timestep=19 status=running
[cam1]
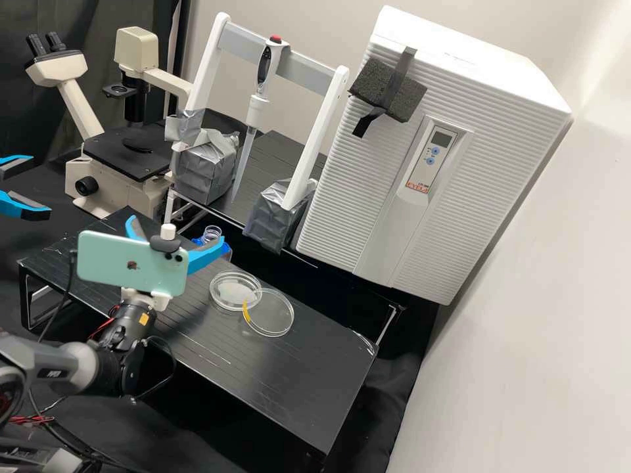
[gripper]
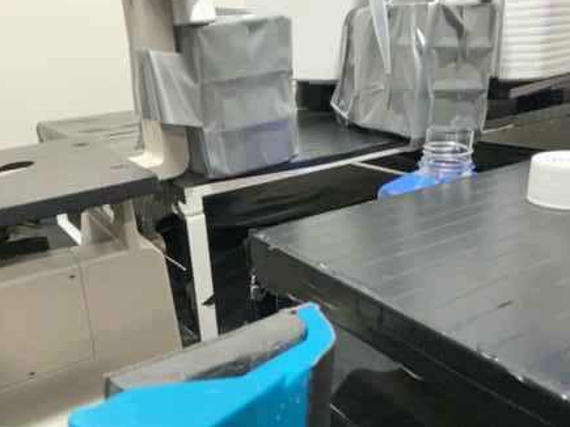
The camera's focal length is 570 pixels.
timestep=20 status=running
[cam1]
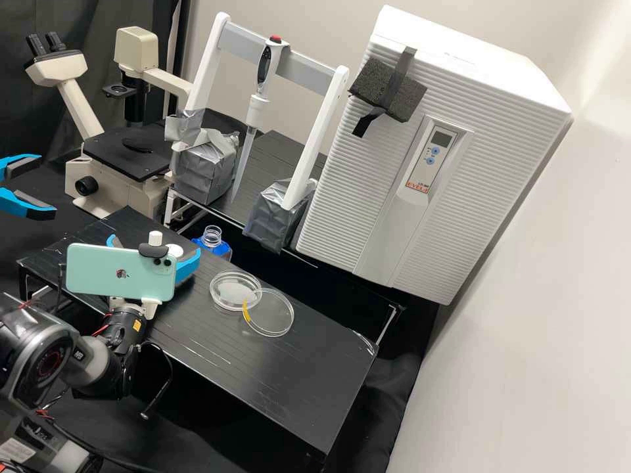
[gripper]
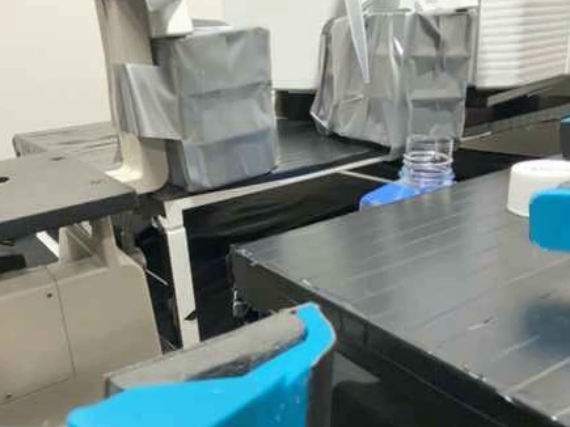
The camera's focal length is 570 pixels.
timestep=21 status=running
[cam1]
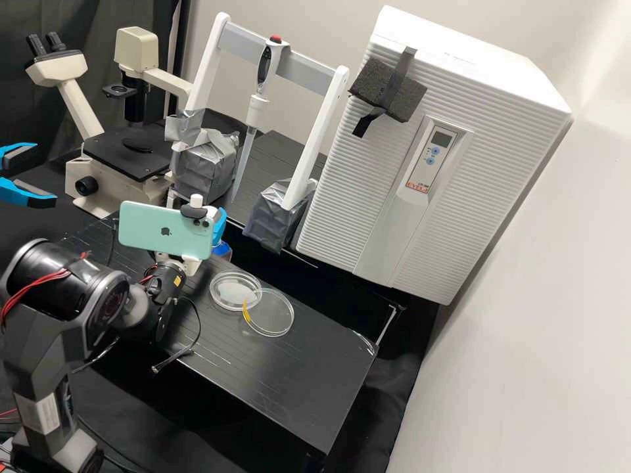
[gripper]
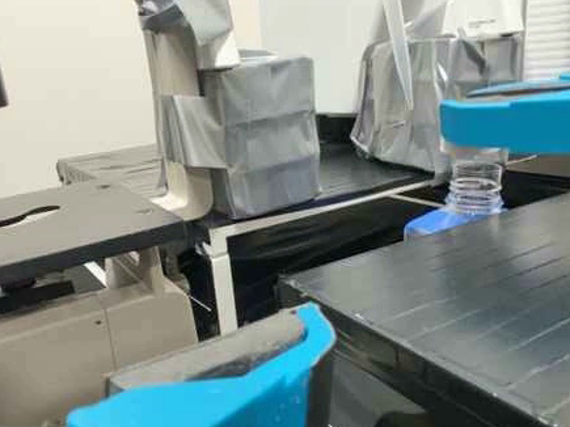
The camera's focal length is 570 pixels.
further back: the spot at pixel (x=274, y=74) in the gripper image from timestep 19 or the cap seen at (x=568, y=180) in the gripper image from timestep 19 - The spot at pixel (x=274, y=74) in the gripper image from timestep 19.
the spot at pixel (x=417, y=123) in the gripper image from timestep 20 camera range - 20.5 inches.
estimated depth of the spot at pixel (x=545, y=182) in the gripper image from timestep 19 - 13.2 inches.
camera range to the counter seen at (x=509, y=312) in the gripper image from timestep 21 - 10.2 inches.
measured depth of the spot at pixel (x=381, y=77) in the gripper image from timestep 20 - 20.0 inches.
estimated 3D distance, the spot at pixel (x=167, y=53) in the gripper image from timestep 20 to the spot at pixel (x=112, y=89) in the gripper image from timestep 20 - 2.1 inches.
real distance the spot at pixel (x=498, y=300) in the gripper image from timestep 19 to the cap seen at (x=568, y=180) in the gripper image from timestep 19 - 5.2 inches.
